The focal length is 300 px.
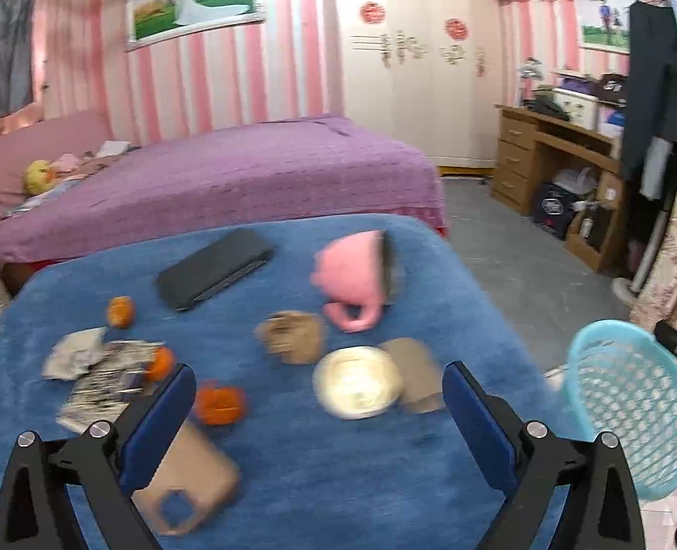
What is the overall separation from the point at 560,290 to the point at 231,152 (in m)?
1.628

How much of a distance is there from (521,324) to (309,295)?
990 mm

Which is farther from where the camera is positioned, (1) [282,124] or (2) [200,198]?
(1) [282,124]

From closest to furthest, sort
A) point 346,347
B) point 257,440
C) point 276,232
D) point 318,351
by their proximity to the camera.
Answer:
1. point 257,440
2. point 318,351
3. point 346,347
4. point 276,232

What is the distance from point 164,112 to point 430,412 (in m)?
3.112

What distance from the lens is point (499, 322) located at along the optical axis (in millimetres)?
294

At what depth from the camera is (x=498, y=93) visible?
7.187 feet

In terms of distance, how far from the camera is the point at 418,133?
230.9 centimetres

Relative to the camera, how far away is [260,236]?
16.16 inches

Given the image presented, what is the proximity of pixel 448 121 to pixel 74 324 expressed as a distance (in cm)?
277.0

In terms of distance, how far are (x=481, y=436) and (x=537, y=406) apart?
0.630ft

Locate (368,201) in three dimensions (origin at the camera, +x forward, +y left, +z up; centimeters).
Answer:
(103.0, -10.4, 25.2)

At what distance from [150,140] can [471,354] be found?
315.9 centimetres

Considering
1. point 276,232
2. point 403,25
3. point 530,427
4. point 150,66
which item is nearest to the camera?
point 530,427

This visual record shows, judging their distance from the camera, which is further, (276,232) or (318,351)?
(276,232)

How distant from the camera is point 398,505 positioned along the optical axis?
0.156 meters

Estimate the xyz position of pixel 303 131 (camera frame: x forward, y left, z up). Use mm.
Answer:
(1535, 180, 785)

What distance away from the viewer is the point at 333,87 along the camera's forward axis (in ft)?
7.777

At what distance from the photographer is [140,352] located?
242 millimetres

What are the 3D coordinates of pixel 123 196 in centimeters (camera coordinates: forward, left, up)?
(86.5, 76.1, 28.8)

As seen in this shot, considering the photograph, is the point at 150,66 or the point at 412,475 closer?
the point at 412,475

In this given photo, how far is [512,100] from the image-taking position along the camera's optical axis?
2.215m

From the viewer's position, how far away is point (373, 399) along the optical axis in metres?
0.223
